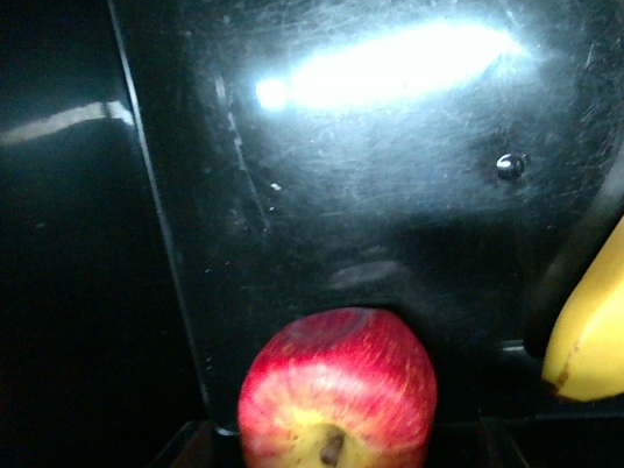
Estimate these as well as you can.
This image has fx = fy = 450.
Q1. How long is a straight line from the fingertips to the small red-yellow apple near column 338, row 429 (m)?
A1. Looks like 0.025 m.

